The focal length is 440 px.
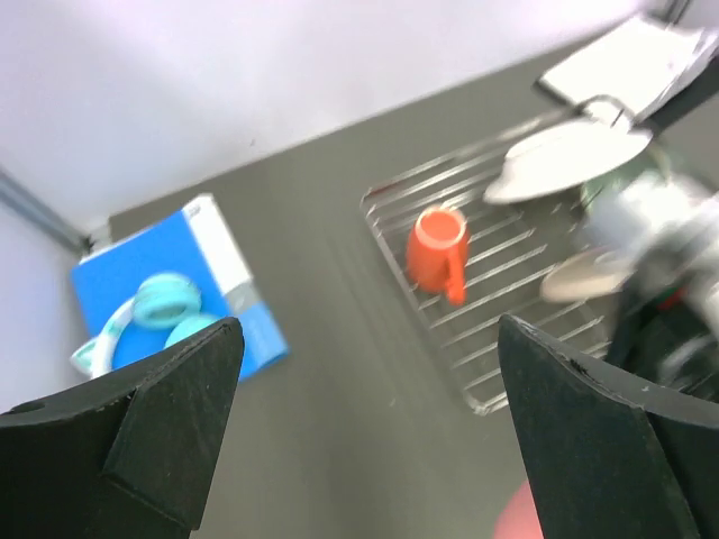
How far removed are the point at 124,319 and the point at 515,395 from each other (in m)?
0.626

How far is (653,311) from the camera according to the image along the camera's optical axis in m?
0.228

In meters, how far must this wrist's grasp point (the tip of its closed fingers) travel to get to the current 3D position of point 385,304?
0.474

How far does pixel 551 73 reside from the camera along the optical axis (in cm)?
78.7

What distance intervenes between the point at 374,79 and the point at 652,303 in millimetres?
622

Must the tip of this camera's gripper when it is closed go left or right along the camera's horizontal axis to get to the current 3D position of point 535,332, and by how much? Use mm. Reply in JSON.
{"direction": "right", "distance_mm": 46}

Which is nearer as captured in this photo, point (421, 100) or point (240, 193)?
point (240, 193)

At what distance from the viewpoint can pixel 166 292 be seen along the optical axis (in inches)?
22.63

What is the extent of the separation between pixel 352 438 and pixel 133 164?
53.2 cm

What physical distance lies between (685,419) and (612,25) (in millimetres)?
1026

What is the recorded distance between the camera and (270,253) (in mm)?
679

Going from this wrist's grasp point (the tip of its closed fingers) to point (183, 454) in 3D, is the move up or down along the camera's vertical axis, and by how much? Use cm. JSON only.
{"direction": "down", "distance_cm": 2.5}

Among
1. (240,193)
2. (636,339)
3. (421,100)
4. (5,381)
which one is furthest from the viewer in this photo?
(421,100)

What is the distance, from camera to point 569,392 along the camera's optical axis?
94 mm

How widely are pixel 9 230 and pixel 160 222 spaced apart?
199mm

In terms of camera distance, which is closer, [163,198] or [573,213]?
[573,213]

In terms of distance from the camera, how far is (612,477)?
7.7 cm

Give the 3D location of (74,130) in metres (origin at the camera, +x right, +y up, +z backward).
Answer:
(-0.404, 0.194, -0.603)

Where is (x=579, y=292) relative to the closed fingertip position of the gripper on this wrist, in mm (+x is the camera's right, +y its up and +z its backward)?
(217, -4, -296)

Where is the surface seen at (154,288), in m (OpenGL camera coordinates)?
(-0.279, -0.024, -0.578)

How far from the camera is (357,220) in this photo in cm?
69.1

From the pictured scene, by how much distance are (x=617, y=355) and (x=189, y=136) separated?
2.149 ft

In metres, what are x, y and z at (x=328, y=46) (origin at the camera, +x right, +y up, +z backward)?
(-0.055, 0.334, -0.652)

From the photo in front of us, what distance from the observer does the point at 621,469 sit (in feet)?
0.245

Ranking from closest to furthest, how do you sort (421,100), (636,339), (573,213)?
(636,339)
(573,213)
(421,100)

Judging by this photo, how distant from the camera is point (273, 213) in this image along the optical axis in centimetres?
71.3

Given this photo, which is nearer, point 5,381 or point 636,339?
point 636,339
